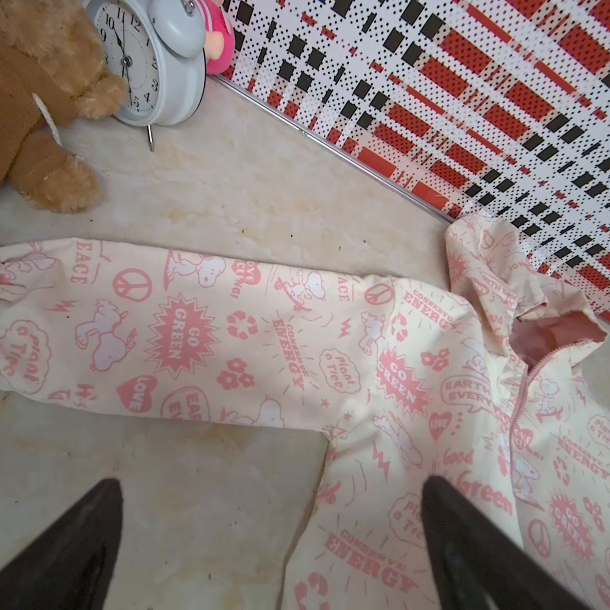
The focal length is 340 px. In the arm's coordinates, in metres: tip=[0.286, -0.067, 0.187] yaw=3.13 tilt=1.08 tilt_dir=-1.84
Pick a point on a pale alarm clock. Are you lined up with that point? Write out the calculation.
Pale alarm clock: pixel (151, 32)
Spot straight below the gripper: (161, 515)
Error right in the picture ≈ -0.078 m
Error up in the picture ≈ 0.318 m
Picture right, in the arm's axes = (cos(yaw), sin(yaw)) = (cos(3.13), sin(3.13)) = (-1.000, 0.012)
Picture up, in the arm's axes = (-sin(yaw), cos(yaw)) = (-0.012, -1.000)
Move = error right × picture right + error up × picture up = -0.078 × (-1.000, 0.012) + 0.318 × (-0.012, -1.000) = (0.074, -0.319) m
Goal = tip + move = (0.286, -0.067) + (0.074, -0.319) = (0.360, -0.386) m
Distance to move = √(0.074² + (-0.319)²) = 0.327 m
Lined up (within 0.02 m)? 0.327 ≥ 0.02, so no
